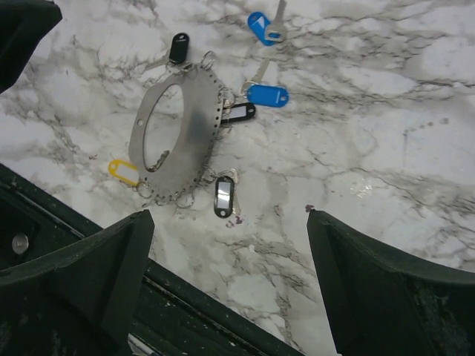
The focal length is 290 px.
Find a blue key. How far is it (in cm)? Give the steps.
Location: (266, 96)
Edge pixels: (246, 93), (289, 98)
Apparent size = √((289 - 246)² + (98 - 93)²) = 43 px
Actual size ≈ 4.9 cm
Distance from the camera = focal length × actual size / apparent size = 290 × 4.9 / 43 = 33.0 cm
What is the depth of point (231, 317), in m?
0.33
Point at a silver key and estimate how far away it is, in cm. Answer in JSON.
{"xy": [274, 29], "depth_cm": 33.2}
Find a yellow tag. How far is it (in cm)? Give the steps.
Location: (122, 170)
Edge pixels: (120, 180), (128, 162)
Apparent size = √((128 - 120)² + (180 - 162)²) = 20 px
Actual size ≈ 2.5 cm
Distance from the camera = focal length × actual size / apparent size = 290 × 2.5 / 20 = 36.2 cm
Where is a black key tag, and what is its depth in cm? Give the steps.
Location: (225, 185)
Edge pixels: (222, 218), (225, 176)
Apparent size = √((225 - 222)² + (218 - 176)²) = 42 px
Actual size ≈ 4.9 cm
Distance from the camera = focal length × actual size / apparent size = 290 × 4.9 / 42 = 33.8 cm
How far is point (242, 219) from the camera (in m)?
0.33
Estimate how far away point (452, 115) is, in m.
0.28
